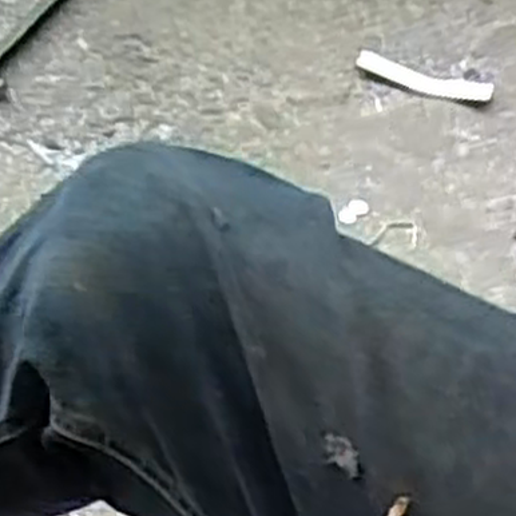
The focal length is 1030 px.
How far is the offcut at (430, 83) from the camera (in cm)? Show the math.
Endpoints: (355, 62), (492, 99)
Real size ~ 17.5 cm
Apparent size = sqrt((492 - 355)**2 + (99 - 62)**2) = 142 px
Depth = focal length * real size / apparent size = 1030 * 17.5 / 142 = 126.9 cm
